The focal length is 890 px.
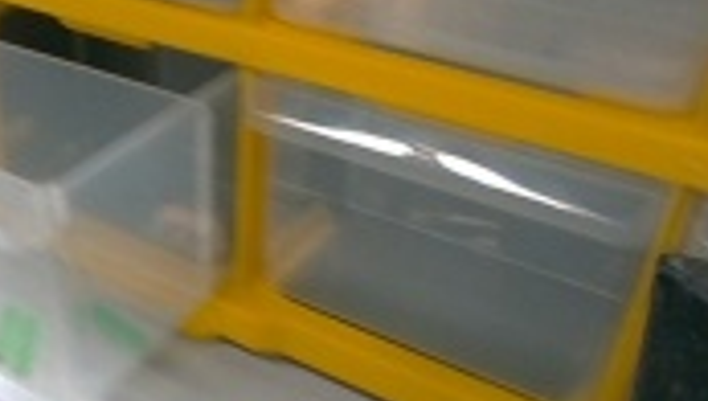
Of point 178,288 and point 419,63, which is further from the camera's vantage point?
point 178,288

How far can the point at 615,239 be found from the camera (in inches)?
9.18

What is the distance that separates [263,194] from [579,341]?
10.5 cm

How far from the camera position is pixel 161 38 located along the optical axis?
277 mm

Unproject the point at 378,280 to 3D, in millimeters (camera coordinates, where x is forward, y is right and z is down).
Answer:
(288, 7, 25)

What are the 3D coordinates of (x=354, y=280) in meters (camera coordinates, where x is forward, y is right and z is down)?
(0.293, -0.001, 0.026)

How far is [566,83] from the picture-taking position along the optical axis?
0.761 feet

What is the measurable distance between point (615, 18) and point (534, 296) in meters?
0.08

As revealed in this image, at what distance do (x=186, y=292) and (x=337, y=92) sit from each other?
0.08m

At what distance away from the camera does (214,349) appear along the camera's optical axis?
1.035 feet

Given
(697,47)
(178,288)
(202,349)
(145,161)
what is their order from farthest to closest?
(202,349) → (178,288) → (145,161) → (697,47)

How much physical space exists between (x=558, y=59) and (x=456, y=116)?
0.090 feet

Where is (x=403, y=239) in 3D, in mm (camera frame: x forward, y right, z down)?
(277, 14, 12)

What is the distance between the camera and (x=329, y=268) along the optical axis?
0.29 m

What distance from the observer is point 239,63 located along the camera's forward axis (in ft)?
0.88

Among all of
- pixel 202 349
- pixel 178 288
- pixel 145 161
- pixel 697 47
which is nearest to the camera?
pixel 697 47

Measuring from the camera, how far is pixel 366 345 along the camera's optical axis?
293 mm

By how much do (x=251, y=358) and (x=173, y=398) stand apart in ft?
0.11

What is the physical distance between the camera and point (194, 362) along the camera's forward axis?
1.017 feet

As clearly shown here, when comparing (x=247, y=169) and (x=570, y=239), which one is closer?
(x=570, y=239)

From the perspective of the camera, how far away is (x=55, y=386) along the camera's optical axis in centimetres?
24.8

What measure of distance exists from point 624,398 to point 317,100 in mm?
119

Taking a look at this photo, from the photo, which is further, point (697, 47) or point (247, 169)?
point (247, 169)
